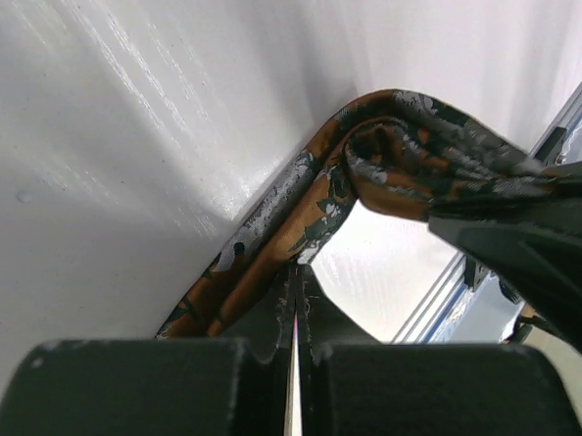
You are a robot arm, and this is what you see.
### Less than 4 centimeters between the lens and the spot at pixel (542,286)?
No.

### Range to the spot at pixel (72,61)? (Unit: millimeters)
76 millimeters.

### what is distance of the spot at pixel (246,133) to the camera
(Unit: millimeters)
114 millimeters.

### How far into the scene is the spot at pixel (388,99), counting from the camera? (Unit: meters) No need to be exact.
0.13 meters.

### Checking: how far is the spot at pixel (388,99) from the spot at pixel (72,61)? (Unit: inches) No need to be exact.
4 inches.

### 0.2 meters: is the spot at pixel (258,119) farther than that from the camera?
No.

